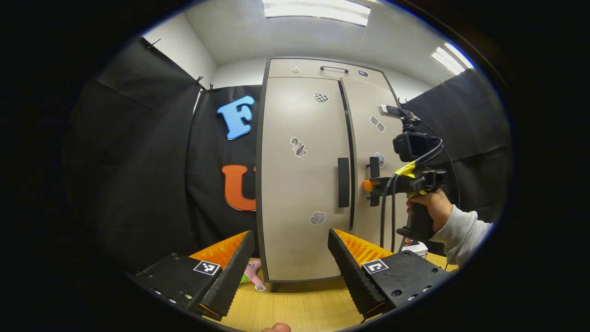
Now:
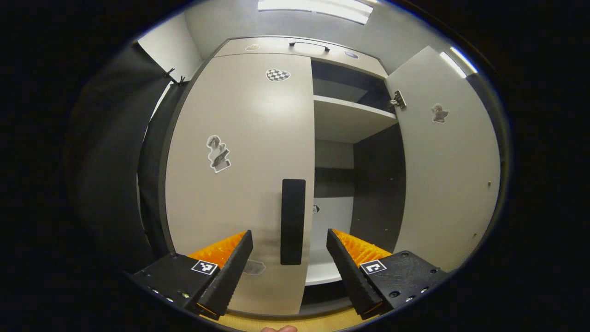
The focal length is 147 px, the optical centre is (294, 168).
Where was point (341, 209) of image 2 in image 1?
hidden
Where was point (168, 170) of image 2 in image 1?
[262, 159]
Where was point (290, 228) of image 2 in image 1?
[343, 184]
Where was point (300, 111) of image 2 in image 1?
[341, 126]
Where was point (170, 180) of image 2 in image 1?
[264, 165]
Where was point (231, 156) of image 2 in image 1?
[306, 148]
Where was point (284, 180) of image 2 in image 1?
[338, 160]
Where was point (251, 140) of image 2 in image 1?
[316, 140]
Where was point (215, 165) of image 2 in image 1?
[297, 154]
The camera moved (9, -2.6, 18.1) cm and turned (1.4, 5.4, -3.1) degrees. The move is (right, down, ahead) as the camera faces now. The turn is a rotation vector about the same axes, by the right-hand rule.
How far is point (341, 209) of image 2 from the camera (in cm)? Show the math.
In image 1: hidden, so can't triangulate
Depth ≈ 51.2 cm
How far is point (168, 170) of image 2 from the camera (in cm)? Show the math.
In image 1: (262, 159)
Lens distortion: too large to triangulate
Depth ≈ 17.4 cm
